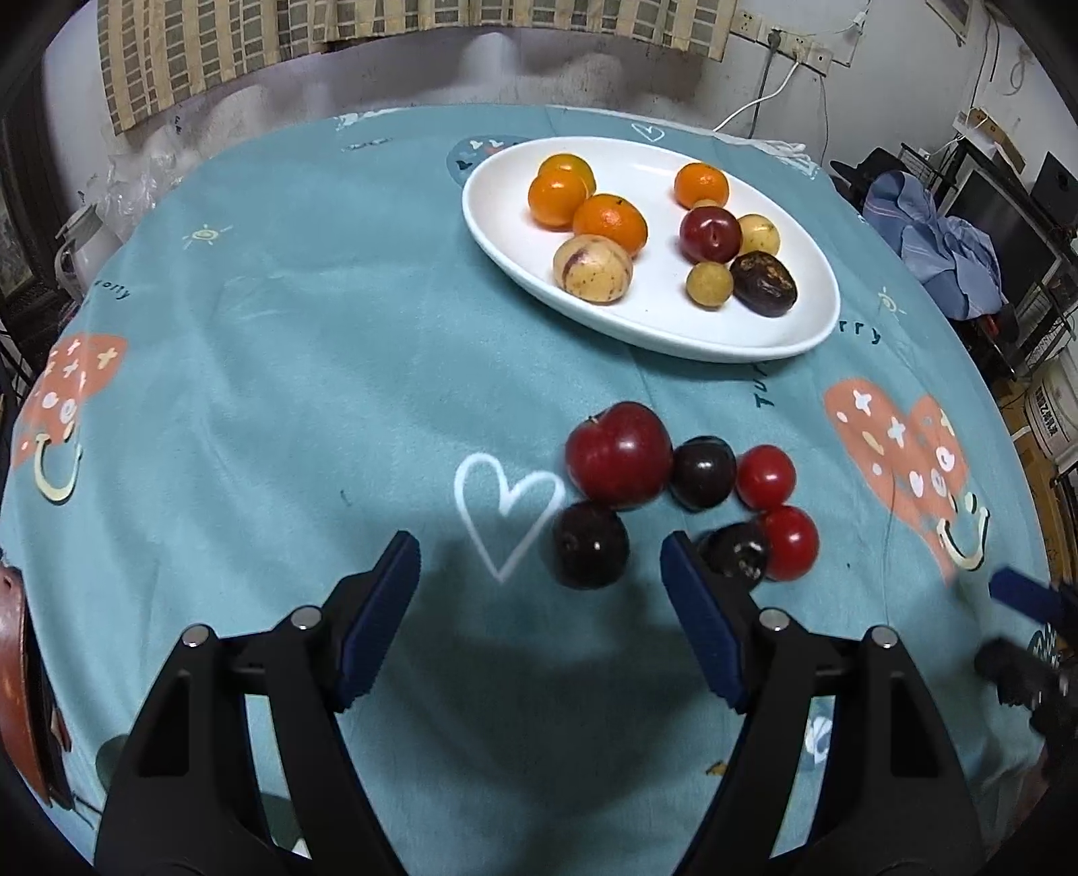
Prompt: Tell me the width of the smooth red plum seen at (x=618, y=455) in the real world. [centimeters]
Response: 3.7

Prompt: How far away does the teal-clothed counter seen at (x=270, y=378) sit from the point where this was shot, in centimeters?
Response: 17.3

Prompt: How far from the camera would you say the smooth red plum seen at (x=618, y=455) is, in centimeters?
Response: 13.8

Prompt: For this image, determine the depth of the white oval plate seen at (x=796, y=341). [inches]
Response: 7.3

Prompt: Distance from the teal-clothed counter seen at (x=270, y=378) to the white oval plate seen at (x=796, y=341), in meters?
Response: 0.270

